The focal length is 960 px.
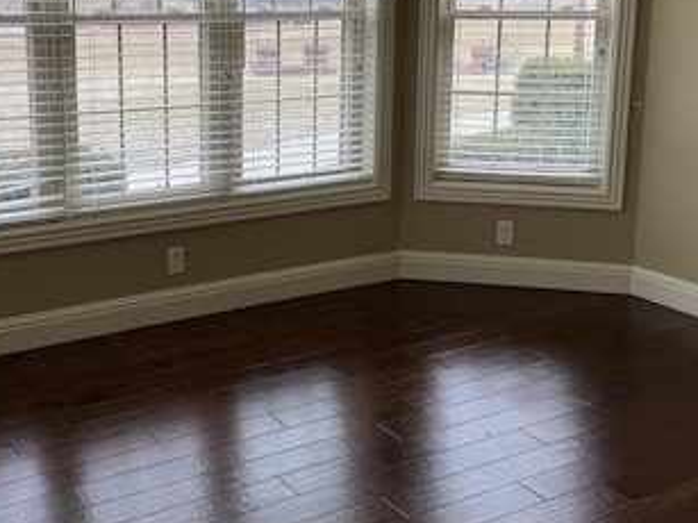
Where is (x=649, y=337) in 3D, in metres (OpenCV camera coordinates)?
(1.25, 0.31, 4.12)

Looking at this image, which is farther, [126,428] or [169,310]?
[169,310]

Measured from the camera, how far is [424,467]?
3.04 m

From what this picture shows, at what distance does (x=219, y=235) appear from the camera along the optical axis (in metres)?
4.20

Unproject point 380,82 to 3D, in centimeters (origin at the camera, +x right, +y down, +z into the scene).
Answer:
(15, -83, 440)

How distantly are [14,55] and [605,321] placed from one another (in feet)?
8.90

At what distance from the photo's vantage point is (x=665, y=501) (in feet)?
9.49

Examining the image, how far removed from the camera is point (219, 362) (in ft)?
12.3

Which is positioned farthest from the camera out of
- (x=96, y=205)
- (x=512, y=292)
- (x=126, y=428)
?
(x=512, y=292)

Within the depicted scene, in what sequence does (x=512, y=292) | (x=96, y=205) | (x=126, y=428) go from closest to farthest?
(x=126, y=428) → (x=96, y=205) → (x=512, y=292)

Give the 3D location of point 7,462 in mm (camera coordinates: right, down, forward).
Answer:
(-1051, 614, 2984)

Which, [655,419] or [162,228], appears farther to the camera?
[162,228]

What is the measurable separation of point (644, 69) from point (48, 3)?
2.63m

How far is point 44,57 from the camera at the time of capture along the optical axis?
11.7 feet

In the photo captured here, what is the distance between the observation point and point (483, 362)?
151 inches

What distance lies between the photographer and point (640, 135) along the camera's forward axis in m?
4.44

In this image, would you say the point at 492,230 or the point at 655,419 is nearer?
the point at 655,419

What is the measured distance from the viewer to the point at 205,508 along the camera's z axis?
279 centimetres

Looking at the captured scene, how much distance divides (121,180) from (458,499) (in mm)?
1897

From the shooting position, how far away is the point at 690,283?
14.5 feet

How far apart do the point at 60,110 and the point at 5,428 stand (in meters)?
1.22

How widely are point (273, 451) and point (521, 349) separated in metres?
1.30

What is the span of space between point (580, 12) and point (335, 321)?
1.78 metres
